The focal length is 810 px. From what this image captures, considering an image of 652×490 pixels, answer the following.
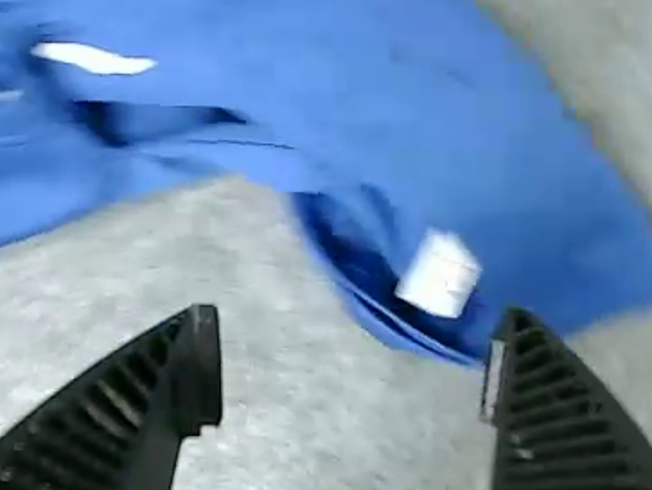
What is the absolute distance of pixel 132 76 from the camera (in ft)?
0.856

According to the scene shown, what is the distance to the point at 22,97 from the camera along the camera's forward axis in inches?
10.33

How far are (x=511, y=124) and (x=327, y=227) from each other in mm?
67

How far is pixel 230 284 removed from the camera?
0.278 meters

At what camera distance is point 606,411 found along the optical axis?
104 mm

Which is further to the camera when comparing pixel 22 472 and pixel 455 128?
pixel 455 128

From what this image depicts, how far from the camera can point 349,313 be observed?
28.0 cm

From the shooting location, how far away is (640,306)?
0.281 m

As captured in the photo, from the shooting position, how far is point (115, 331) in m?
0.279

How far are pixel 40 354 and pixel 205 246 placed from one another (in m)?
0.070

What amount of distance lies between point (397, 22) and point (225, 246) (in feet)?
0.305

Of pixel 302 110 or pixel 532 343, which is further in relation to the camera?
pixel 302 110

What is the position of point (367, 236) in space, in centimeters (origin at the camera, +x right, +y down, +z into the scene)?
(1.4, -0.3, 27.2)

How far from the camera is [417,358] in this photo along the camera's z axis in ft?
0.930

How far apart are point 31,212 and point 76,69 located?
0.169 ft

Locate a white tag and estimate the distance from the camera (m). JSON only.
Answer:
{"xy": [437, 270], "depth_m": 0.269}

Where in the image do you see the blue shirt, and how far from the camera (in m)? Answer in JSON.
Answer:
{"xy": [241, 11], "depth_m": 0.259}

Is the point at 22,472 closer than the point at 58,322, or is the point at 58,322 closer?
the point at 22,472

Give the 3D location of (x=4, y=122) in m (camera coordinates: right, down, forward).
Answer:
(-0.107, -0.040, 0.263)
